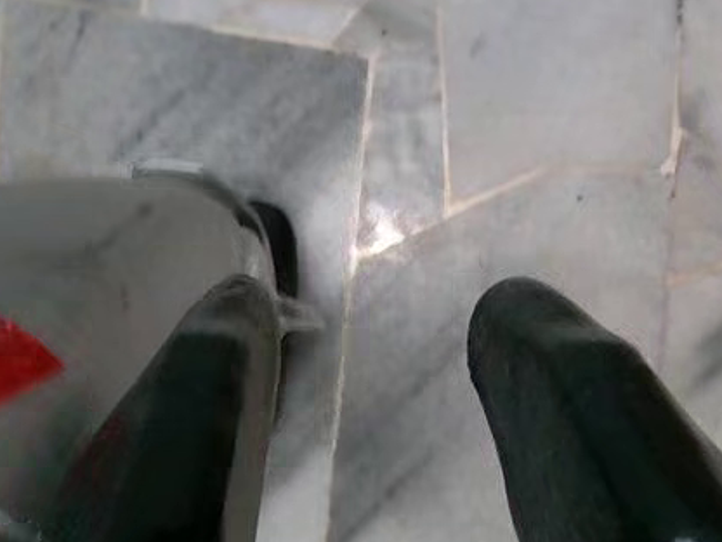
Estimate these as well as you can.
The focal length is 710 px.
How far away from the viewer does the spot at (557, 275) sit?
Options: 61.3 centimeters | 95.4 centimeters
61.3 centimeters

depth of the spot at (202, 73)
Options: 27.9 centimeters | 6.3 centimeters | 13.2 centimeters | 58.9 centimeters
58.9 centimeters

How far does the spot at (268, 89) lie from the point of view of this shot?
Options: 28.2 centimeters | 40.9 centimeters | 59.3 centimeters
59.3 centimeters

Between the spot at (533, 384) and the spot at (113, 84), which is nearer the lens?
Options: the spot at (533, 384) | the spot at (113, 84)
the spot at (533, 384)

I need to know if the spot at (313, 471) is closer than 30 centimeters to the camera.
Options: No | Yes
No

does the spot at (174, 148) sit further than 30 centimeters away from the lens
Options: Yes | No
Yes

